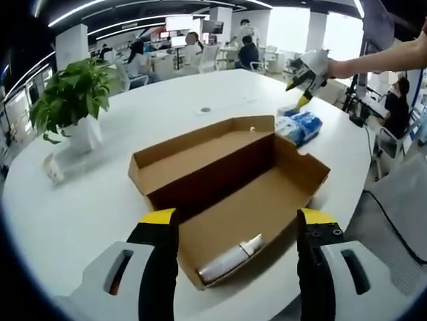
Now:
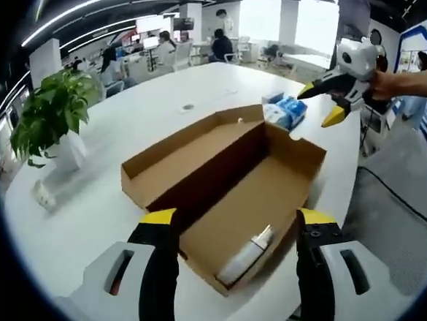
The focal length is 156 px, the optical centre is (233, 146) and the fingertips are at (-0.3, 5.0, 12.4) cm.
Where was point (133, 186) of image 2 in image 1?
[140, 175]
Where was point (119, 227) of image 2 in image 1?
[120, 210]
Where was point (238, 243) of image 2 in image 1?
[227, 245]
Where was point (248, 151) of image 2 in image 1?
[254, 160]
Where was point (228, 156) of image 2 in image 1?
[234, 161]
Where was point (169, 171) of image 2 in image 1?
[176, 166]
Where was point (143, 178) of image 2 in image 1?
[151, 169]
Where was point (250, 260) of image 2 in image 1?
[234, 264]
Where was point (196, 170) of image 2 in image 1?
[201, 169]
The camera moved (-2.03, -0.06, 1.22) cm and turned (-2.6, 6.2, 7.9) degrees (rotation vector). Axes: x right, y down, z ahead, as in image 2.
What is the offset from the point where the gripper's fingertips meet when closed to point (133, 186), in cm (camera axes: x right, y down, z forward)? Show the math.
In image 1: (140, 175)
Lens distortion: too large to triangulate
Depth by eye ≈ 24.1 cm
Right of the camera ≈ -18.8 cm
Down from the camera ≈ 7.7 cm
Offset = (right, down, depth) − fingertips = (-18.8, 7.7, 24.1) − (-0.3, 5.0, 12.4) = (-18.5, 2.7, 11.7) cm
Would closing now pinch that exact spot? no
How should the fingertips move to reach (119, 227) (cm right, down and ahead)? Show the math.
In image 1: (120, 210)
Lens distortion: too large to triangulate
Depth by eye ≈ 21.3 cm
Right of the camera ≈ -22.7 cm
Down from the camera ≈ 16.1 cm
Offset = (right, down, depth) − fingertips = (-22.7, 16.1, 21.3) − (-0.3, 5.0, 12.4) = (-22.4, 11.1, 8.9) cm
Would closing now pinch that exact spot? no
